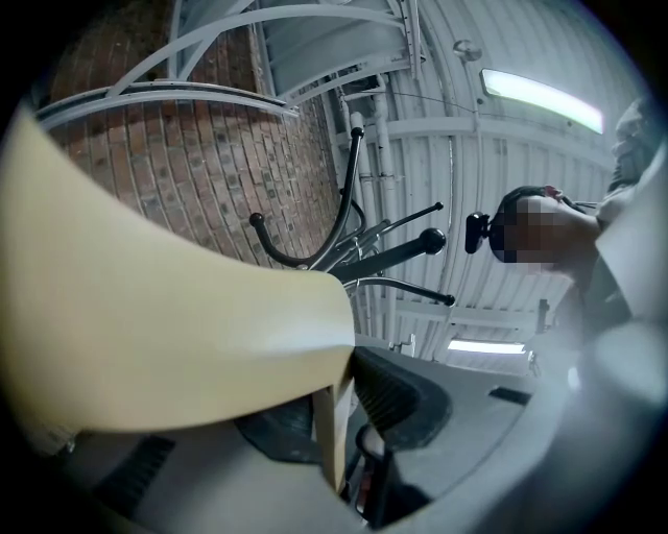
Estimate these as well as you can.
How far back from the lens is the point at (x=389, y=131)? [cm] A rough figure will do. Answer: 97 cm.
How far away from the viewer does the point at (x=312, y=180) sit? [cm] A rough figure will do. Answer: 92 cm.
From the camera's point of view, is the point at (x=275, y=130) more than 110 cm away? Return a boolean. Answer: False
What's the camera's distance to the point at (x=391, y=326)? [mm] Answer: 1773 mm.
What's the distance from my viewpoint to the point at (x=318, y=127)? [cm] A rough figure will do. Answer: 89 cm.
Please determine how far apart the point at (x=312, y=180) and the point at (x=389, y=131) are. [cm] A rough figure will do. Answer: 77 cm.
